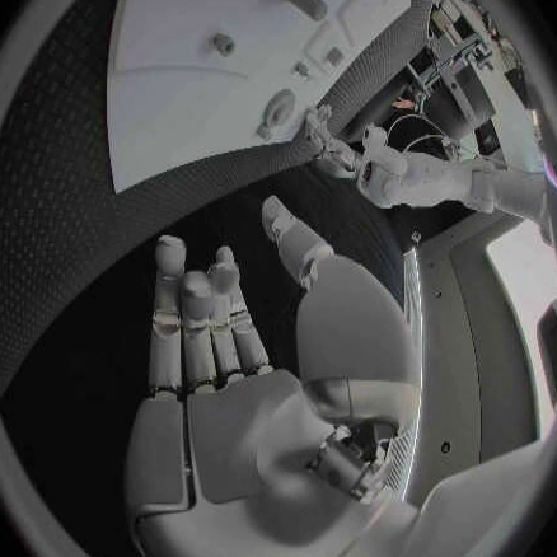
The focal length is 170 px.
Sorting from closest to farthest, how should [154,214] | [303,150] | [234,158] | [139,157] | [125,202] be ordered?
[139,157]
[125,202]
[154,214]
[234,158]
[303,150]

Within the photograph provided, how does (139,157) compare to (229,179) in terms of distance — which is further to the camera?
(229,179)

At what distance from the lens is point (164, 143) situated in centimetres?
13.4

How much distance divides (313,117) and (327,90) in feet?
0.20

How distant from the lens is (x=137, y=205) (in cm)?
17.3

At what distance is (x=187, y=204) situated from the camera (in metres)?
0.28

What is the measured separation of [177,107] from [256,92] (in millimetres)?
109

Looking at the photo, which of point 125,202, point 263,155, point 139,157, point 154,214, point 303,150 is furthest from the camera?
point 303,150

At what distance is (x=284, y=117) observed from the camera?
0.790 ft

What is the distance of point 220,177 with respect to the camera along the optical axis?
30.2 cm

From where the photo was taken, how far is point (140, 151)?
0.380ft

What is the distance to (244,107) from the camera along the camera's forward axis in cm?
18.1

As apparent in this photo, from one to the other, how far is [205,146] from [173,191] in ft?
0.25

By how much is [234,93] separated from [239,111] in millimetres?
32

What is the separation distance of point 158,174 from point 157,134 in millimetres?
61

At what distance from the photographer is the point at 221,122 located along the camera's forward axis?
0.18 metres

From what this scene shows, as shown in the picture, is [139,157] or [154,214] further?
[154,214]

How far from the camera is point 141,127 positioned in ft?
0.32

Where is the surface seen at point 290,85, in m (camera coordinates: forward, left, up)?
(0.198, -0.021, 0.239)

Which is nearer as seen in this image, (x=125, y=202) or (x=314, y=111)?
(x=125, y=202)

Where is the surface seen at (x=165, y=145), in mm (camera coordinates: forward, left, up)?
(138, 122, 115)

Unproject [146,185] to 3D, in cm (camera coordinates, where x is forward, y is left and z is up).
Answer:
(16.3, 16.6, 9.4)

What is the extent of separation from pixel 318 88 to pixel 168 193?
318 mm
